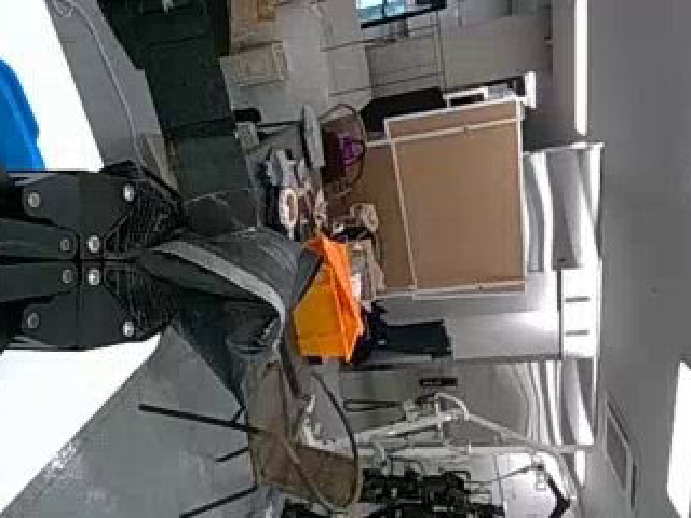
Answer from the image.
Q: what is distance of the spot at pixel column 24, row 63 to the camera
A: approx. 0.55 m
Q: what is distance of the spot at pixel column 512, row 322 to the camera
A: approx. 5.36 m
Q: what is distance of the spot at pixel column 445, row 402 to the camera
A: approx. 3.68 m
